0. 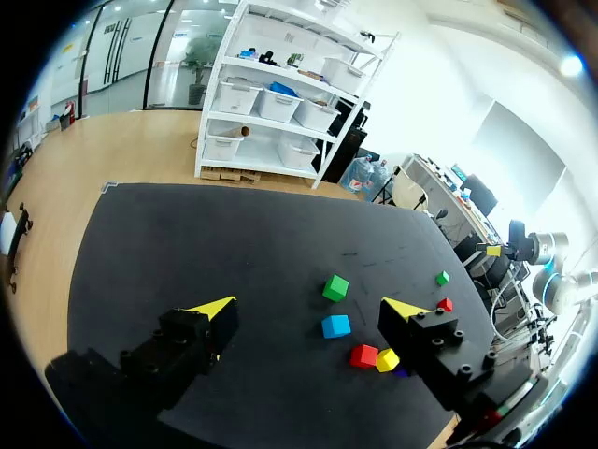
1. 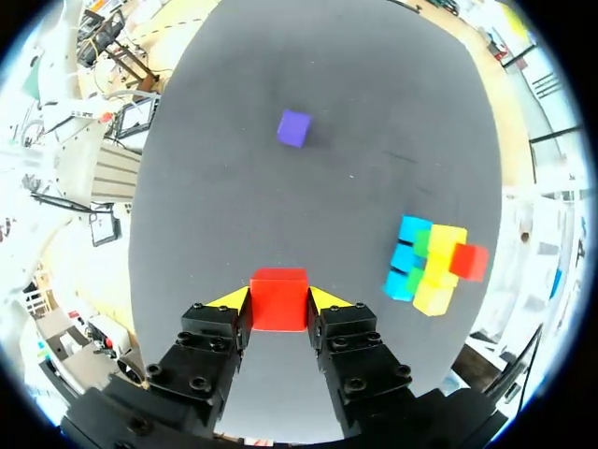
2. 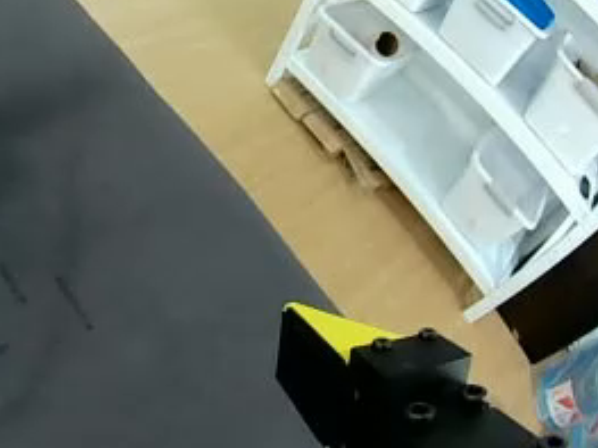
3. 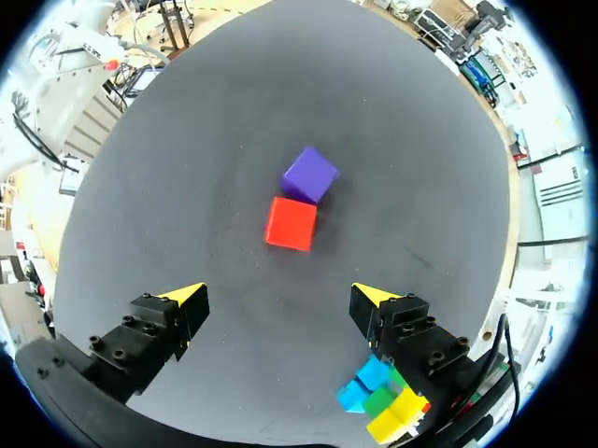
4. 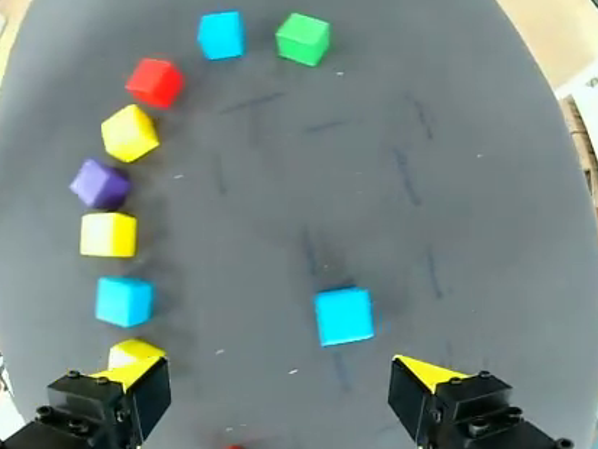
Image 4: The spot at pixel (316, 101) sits 22.3 cm from the camera.
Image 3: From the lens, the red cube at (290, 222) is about 12.7 cm away.
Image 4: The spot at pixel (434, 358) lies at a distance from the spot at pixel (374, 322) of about 5.7 cm.
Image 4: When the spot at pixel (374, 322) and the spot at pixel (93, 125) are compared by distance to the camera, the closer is the spot at pixel (374, 322).
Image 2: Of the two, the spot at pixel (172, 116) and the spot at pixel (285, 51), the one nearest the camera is the spot at pixel (172, 116).
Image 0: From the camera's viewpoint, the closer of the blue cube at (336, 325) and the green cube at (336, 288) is the blue cube.
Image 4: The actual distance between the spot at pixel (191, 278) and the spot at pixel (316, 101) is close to 16.3 cm.
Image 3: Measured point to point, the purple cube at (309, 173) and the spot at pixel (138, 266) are 16.4 cm apart.
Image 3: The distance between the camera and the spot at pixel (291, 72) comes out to 17.1 cm.
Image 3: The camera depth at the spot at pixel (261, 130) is 16.0 cm.
